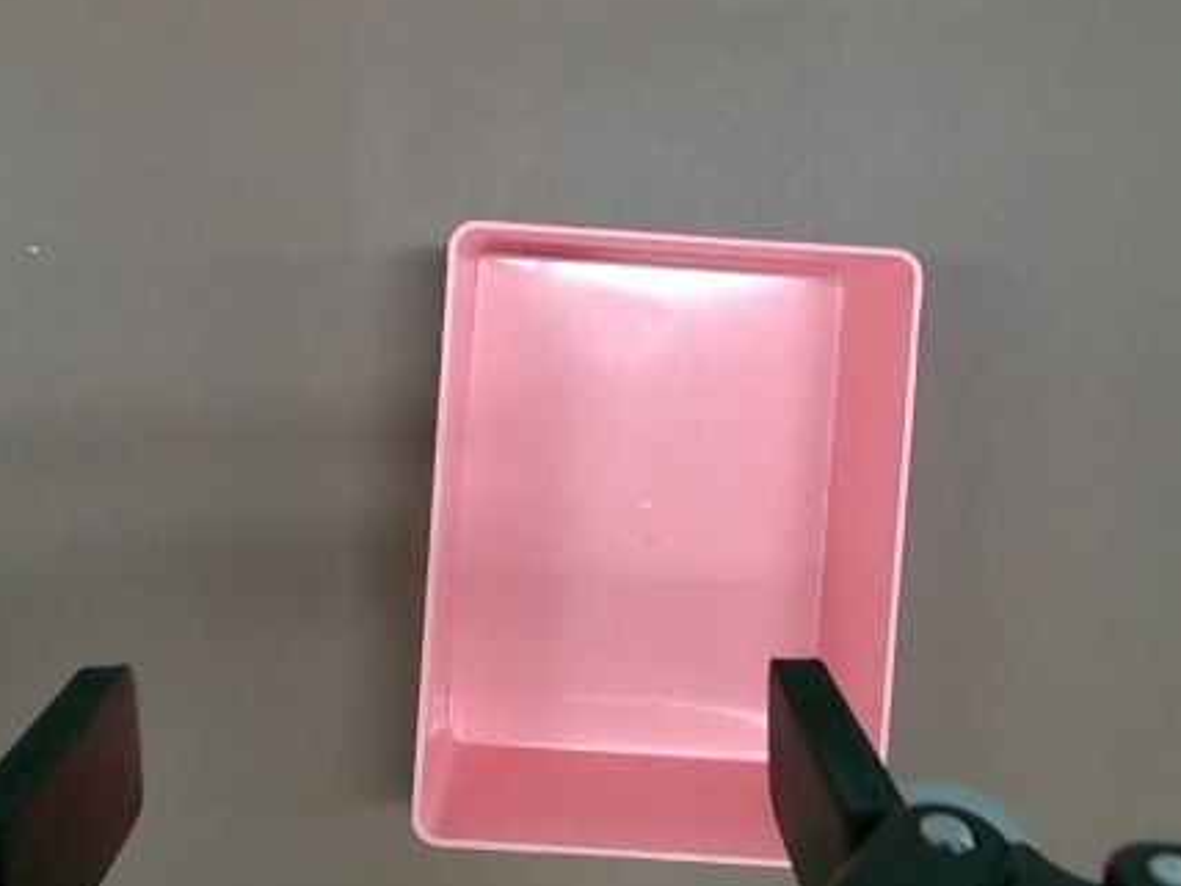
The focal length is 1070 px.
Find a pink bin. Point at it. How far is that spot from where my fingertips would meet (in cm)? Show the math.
Where the fingertips would meet: at (455, 680), depth ≈ 16.4 cm
Pink bin: at (674, 412), depth ≈ 63.9 cm
Forward = object depth - fingertip depth = 63.9 - 16.4 = 47.5 cm
Right of the fingertips ≈ 10.0 cm
Down from the fingertips ≈ 1.3 cm
Total distance = √(forward² + right² + down²) = √(47.5² + 10.0² + 1.3²) = 48.6 cm
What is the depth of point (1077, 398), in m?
0.637
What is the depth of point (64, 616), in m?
0.643
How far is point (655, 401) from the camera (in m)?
0.639
